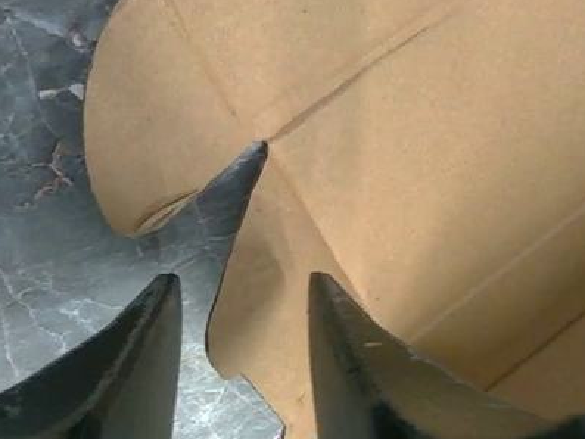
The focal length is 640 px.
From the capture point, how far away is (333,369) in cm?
10.0

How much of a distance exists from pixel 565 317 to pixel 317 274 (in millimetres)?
135

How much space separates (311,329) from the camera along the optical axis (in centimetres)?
14.1

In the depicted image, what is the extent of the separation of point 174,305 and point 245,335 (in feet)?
0.153

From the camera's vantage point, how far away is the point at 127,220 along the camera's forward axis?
14.3 cm

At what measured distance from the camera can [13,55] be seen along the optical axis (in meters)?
0.118

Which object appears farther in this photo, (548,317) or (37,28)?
(548,317)

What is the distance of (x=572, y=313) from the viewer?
0.237 metres

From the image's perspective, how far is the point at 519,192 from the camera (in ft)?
0.643

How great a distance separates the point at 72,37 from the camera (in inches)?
4.76

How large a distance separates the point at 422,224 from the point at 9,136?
113 mm

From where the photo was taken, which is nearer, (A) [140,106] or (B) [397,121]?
(A) [140,106]

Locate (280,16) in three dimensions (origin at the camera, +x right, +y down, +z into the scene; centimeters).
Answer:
(-0.3, -4.4, 13.7)

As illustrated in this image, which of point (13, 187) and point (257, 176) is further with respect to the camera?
point (257, 176)

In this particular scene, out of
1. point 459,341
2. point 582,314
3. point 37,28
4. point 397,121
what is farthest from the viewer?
point 582,314

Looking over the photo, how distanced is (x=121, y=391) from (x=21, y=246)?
0.219 ft

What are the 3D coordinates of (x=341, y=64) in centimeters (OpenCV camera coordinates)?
(1.1, -3.6, 14.9)

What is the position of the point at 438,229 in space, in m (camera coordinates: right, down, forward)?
(0.042, 0.003, 0.188)

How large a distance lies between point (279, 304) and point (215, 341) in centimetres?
2.0

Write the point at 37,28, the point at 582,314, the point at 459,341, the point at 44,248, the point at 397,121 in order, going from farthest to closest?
1. the point at 582,314
2. the point at 459,341
3. the point at 397,121
4. the point at 44,248
5. the point at 37,28

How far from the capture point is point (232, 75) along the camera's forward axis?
138 millimetres

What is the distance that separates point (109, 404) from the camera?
7.7 cm

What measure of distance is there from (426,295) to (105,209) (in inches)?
4.12
